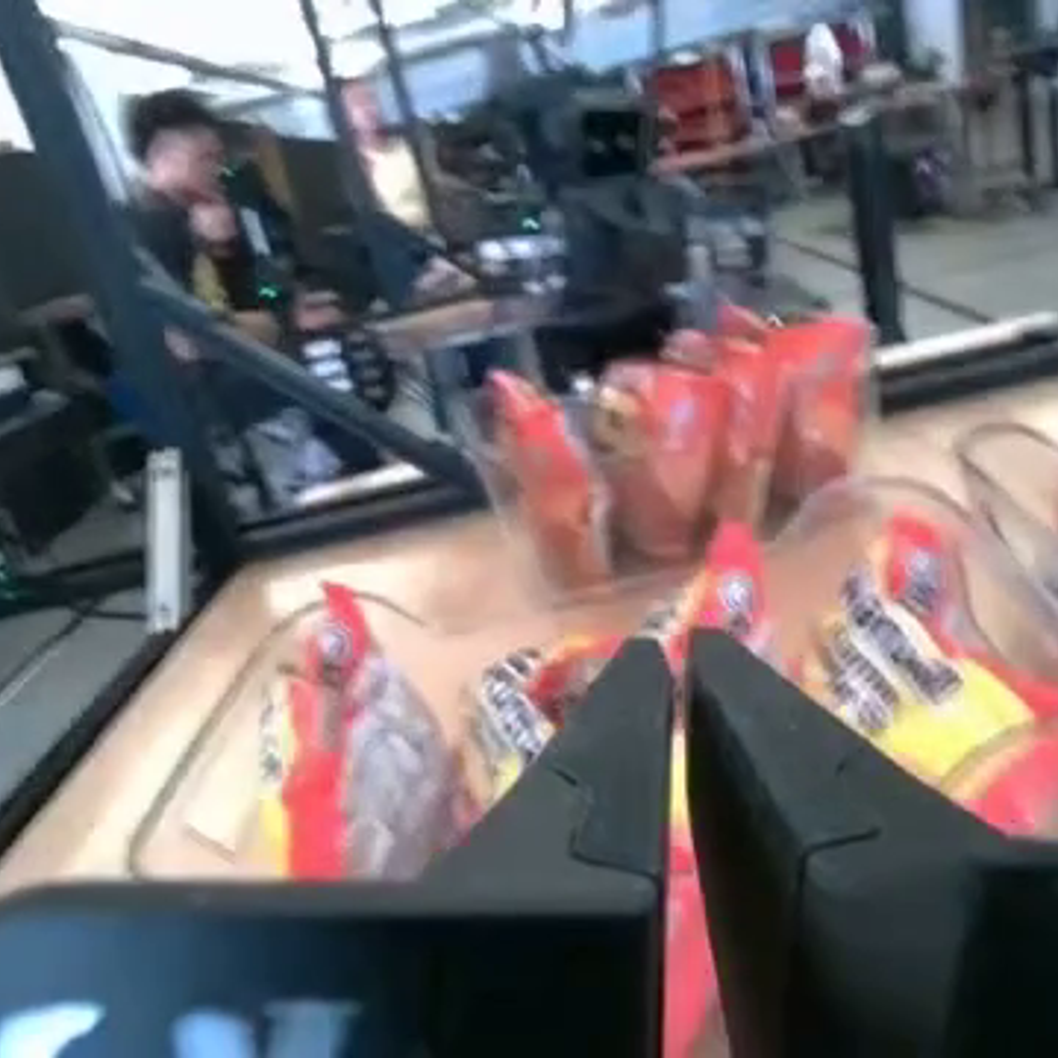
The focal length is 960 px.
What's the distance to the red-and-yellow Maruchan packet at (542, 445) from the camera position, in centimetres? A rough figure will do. 56 cm
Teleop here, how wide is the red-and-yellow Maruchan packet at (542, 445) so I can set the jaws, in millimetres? 49 mm
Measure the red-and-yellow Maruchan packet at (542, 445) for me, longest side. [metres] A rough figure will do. 0.14 m
